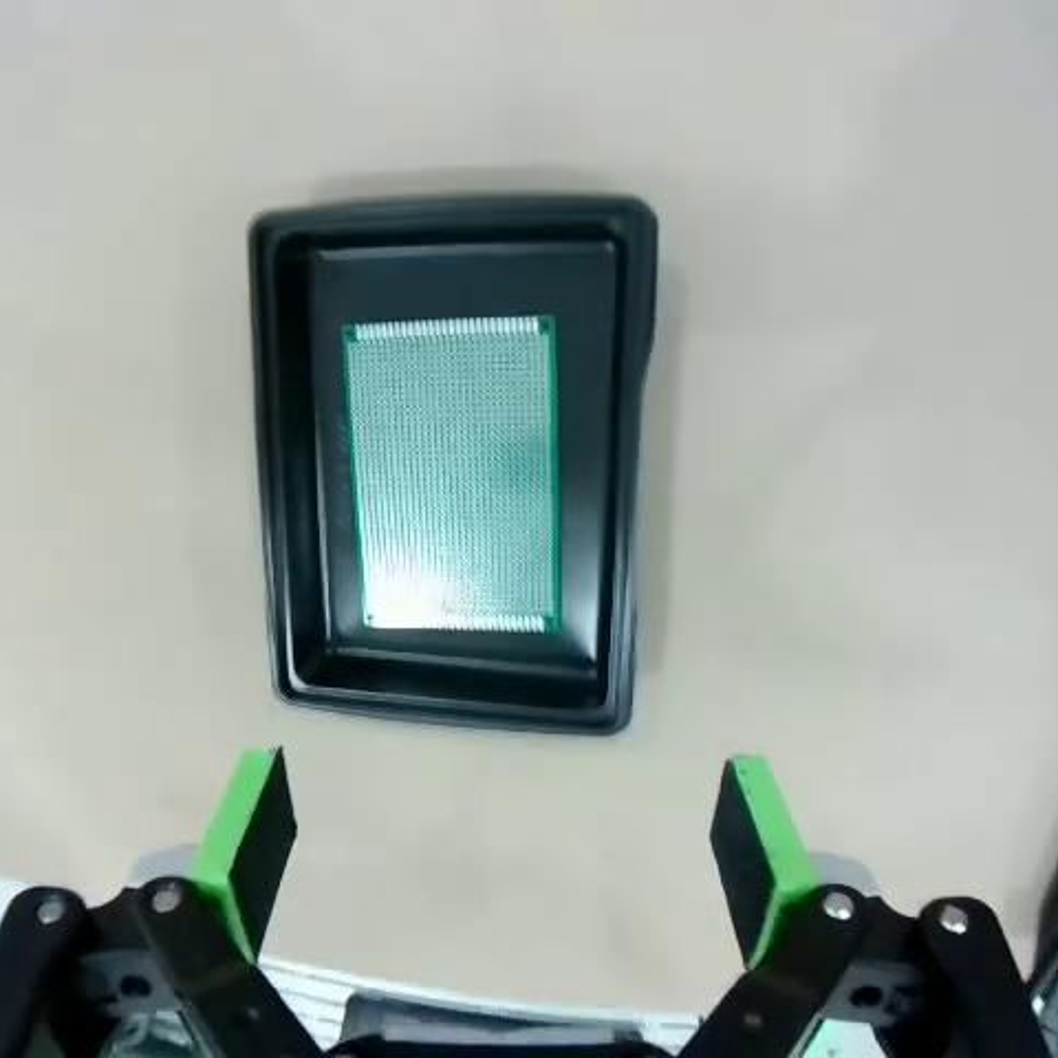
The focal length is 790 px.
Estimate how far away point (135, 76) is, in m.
0.270
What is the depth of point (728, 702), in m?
0.303
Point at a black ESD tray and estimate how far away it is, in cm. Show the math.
Location: (571, 258)
Edges: (452, 199), (452, 721)
Size in pixels = 721 - 199 = 522 px
Real size ~ 18.8 cm
Depth = focal length * real size / size in pixels = 790 * 18.8 / 522 = 28.5 cm
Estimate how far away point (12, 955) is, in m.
0.083
